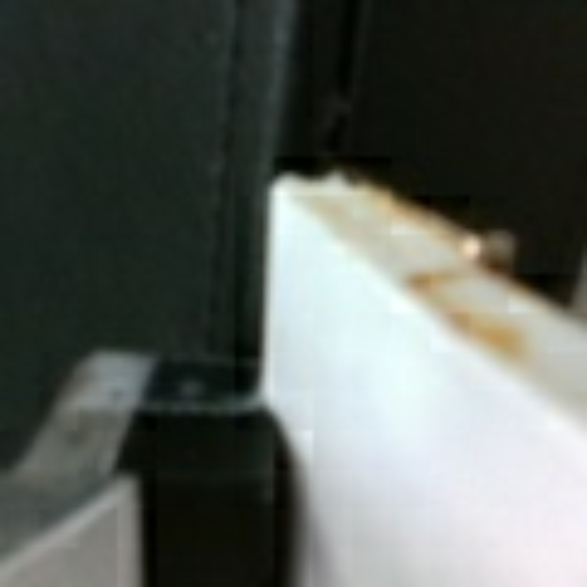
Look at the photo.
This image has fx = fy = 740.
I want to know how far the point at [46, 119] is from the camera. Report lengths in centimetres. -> 8.1 centimetres
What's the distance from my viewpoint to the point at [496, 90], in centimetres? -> 6.6 centimetres
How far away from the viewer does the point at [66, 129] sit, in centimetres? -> 7.9 centimetres
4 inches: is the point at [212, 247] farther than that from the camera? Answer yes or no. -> no
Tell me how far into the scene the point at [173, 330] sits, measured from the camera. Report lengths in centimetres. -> 7.0 centimetres
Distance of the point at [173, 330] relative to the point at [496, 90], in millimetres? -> 37 millimetres
